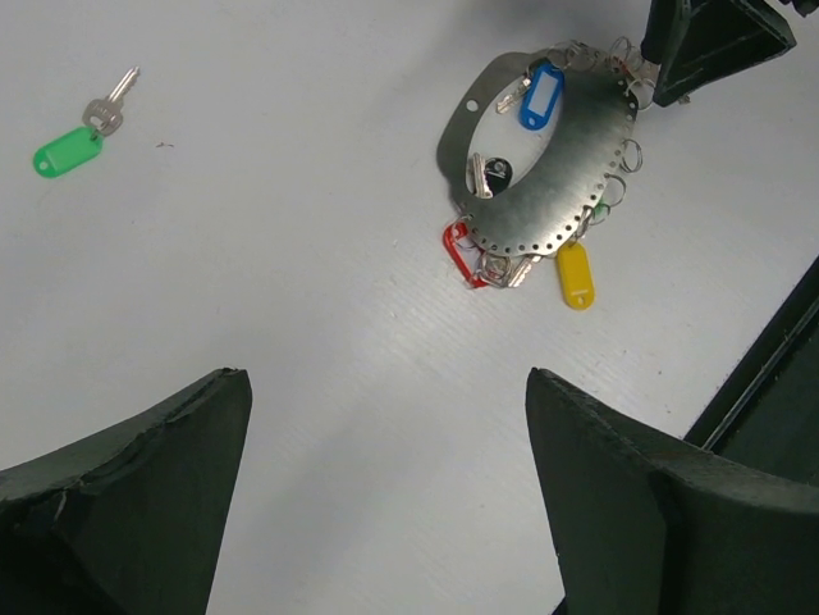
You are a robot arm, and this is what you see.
In this photo, which way should my eyes move to go from the green tag at pixel x=77, y=146 to the red tag at pixel x=465, y=253, left or right?
Right
Placing cropped thumbnails of the red tag at pixel x=465, y=253 and the green tag at pixel x=77, y=146 side by side in their original left-to-right order, which would be at the right end, the green tag at pixel x=77, y=146 or the red tag at pixel x=465, y=253?
The red tag
Moving the blue tag at pixel x=548, y=82 away from the photo's centre by pushing: which side is the pusher on, right or left?
Left
